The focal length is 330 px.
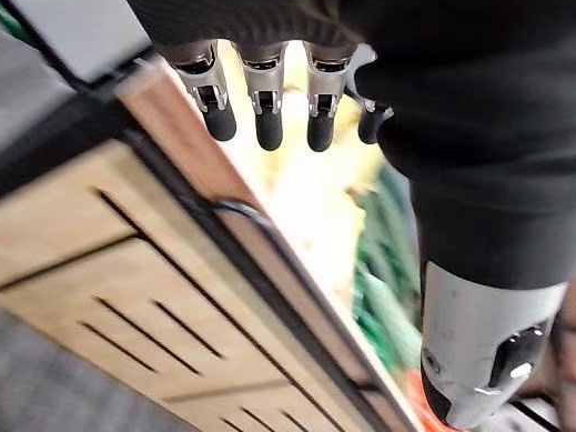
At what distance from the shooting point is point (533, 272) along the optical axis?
65mm

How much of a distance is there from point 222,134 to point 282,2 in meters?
0.107

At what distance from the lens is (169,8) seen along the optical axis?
3.19 inches

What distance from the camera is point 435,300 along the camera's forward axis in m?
0.084

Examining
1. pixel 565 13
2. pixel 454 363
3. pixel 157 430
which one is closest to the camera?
pixel 565 13

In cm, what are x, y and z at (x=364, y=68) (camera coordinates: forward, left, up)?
(6.6, -1.5, 2.8)

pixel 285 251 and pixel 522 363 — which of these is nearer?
pixel 522 363

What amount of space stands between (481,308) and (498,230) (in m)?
0.022

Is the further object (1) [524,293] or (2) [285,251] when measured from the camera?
(2) [285,251]

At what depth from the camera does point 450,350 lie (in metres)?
0.087

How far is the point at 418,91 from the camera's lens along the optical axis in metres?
0.056

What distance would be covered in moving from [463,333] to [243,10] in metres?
0.092

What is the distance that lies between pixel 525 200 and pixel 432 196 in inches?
0.62

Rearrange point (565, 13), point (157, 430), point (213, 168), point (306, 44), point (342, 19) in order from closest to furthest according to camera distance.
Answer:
point (565, 13) < point (342, 19) < point (306, 44) < point (213, 168) < point (157, 430)

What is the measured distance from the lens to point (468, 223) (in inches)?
2.57

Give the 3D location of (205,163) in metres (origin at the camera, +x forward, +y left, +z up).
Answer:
(0.334, 0.079, 0.050)

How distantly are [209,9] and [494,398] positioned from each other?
0.124 metres

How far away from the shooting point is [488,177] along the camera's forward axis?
0.184 ft

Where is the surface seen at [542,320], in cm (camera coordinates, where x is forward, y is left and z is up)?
(7.4, -5.9, -2.4)

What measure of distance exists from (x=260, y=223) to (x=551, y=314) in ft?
1.025

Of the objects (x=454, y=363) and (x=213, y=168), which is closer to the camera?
(x=454, y=363)

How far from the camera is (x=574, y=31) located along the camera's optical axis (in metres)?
0.041

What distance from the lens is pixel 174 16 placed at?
0.272ft
